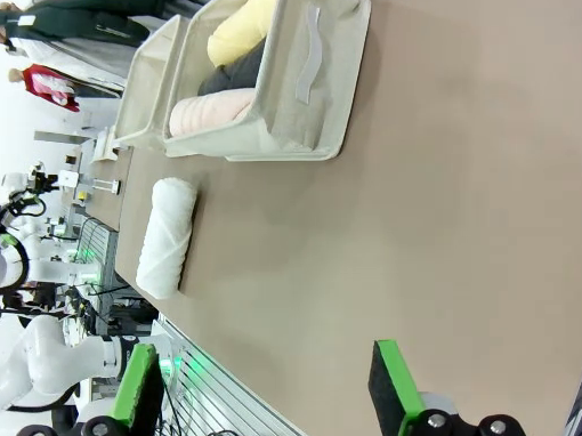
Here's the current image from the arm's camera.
On screen, must the pink towel seen at 203,113 move down or up to reach the white towel seen at 172,199?
Down.

With respect to the picture, does the pale yellow towel seen at 245,27 head down or up to reach the white towel seen at 172,199?
Down.

Which horizontal direction must the pink towel seen at 203,113 itself travel to be centred in the picture?
Right.

Is the width of the white towel seen at 172,199 larger than 52 mm?
Yes.

The camera is staying still. Which way should the white towel seen at 172,199 move so it's centred from side to side in the photo?
Right.

